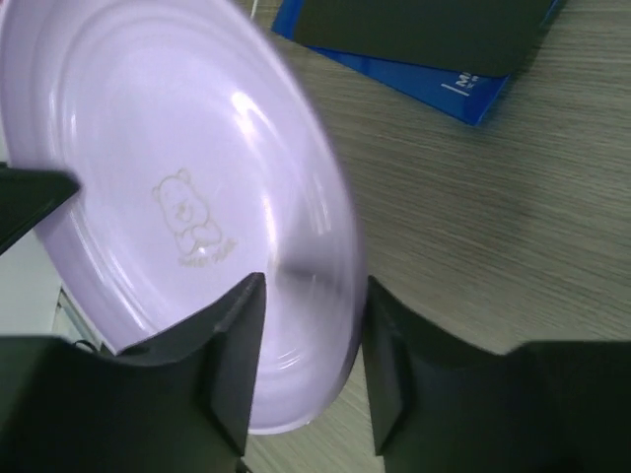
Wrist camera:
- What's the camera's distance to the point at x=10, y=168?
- 19 centimeters
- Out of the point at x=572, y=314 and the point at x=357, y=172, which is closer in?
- the point at x=572, y=314
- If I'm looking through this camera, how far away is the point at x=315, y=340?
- 15 centimeters
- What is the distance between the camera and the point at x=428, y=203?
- 27 centimeters
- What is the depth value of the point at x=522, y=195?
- 23 centimeters
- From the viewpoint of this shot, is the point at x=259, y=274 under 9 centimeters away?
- no
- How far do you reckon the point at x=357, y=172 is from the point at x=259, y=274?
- 18 centimeters
